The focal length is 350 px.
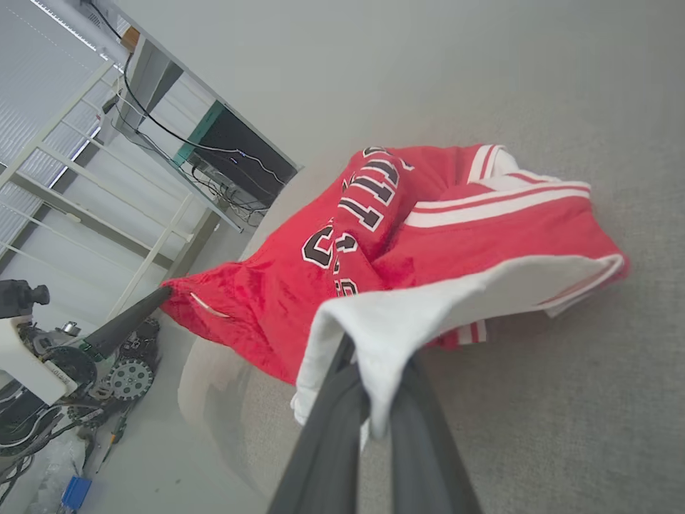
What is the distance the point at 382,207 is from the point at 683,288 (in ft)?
0.521

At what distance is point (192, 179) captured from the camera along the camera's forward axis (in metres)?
1.743

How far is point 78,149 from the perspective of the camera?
227.3 centimetres

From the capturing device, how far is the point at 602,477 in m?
0.120

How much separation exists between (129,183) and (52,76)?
2.272ft

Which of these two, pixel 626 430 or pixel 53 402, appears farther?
pixel 53 402

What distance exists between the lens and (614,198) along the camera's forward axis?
0.176 m

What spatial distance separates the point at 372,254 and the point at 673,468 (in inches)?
6.72

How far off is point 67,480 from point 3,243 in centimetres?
136.0

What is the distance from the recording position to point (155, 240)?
2483 millimetres

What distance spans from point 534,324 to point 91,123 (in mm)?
2818

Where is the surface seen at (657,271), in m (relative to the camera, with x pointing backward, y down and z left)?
(-0.142, 0.006, -0.140)

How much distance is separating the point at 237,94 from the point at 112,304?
194.9 centimetres

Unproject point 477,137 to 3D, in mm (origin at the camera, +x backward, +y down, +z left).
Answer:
(-317, -109, -123)

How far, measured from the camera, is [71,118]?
2251 mm

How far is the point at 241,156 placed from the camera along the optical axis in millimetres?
1534

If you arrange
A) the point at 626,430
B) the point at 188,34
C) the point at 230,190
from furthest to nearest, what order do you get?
the point at 230,190 → the point at 188,34 → the point at 626,430

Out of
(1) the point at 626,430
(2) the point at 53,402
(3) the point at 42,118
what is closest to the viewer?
(1) the point at 626,430

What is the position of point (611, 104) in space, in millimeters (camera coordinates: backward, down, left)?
(-215, -98, -172)

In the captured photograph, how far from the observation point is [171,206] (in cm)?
253.4

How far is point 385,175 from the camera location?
24.0 cm

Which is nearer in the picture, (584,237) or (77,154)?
(584,237)
